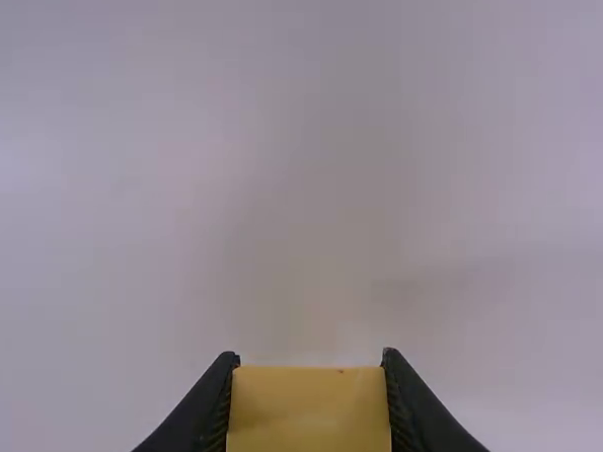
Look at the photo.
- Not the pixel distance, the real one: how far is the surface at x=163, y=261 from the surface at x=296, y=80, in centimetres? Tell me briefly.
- Somewhere around 6.9 cm.
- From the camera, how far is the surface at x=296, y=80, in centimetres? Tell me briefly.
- 11.1 cm from the camera.
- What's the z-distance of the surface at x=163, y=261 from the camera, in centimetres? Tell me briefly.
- Roughly 12.6 cm from the viewpoint.
